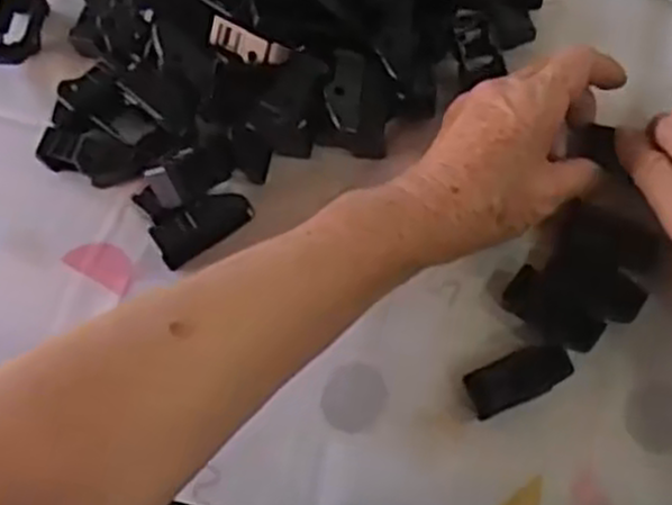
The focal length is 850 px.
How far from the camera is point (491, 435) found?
0.400 m

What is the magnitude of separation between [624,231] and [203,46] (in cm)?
23.8

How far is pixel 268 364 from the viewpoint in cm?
34.1

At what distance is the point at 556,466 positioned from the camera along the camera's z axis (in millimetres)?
393

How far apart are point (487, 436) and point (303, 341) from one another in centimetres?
11.0

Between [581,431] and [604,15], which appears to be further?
[604,15]

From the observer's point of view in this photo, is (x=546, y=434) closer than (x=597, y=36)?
Yes

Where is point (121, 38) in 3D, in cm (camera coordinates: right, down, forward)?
(-11.4, -11.5, 47.3)

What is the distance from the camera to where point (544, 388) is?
39.3 cm

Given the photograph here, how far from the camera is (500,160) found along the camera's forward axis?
38.6 centimetres

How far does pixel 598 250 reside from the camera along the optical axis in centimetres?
42.0

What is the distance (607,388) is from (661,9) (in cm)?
23.0

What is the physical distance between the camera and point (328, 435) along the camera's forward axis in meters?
0.412

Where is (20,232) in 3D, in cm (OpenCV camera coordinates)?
(-15.9, -1.1, 46.3)

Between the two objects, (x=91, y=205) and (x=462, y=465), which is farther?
(x=91, y=205)

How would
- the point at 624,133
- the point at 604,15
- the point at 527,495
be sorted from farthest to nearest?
1. the point at 604,15
2. the point at 624,133
3. the point at 527,495

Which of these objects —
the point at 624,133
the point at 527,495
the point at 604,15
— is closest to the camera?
the point at 527,495

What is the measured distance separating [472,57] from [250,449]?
0.785ft

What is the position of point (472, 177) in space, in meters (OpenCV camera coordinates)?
(0.063, -0.034, 0.384)

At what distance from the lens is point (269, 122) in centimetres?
43.4

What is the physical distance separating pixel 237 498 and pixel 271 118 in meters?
0.183

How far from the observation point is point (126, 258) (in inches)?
17.93
